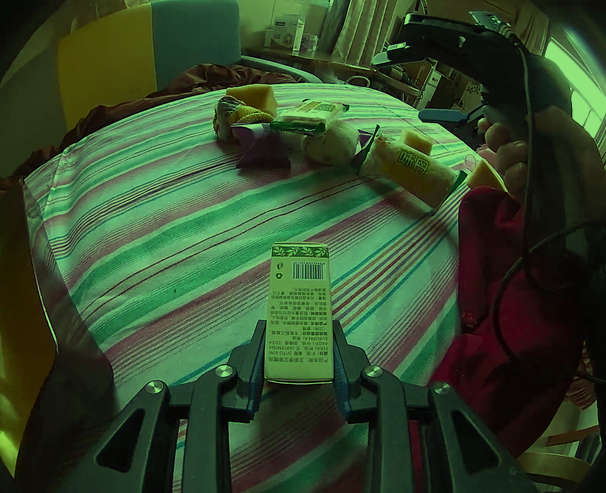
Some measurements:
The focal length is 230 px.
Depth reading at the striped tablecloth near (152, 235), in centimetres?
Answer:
15.2 cm
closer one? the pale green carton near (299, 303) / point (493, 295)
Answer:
the pale green carton near (299, 303)
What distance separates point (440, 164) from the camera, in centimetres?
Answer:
18.7 cm
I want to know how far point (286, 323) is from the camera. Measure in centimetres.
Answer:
9.9 cm
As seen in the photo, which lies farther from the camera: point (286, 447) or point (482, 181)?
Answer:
point (482, 181)
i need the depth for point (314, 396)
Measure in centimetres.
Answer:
11.5 cm
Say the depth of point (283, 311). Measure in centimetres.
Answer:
10.1 cm
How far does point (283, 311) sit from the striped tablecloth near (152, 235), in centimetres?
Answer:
12.4 cm
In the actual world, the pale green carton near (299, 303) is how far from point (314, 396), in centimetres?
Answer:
5.8 cm
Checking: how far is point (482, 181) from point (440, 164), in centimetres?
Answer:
18.7 cm
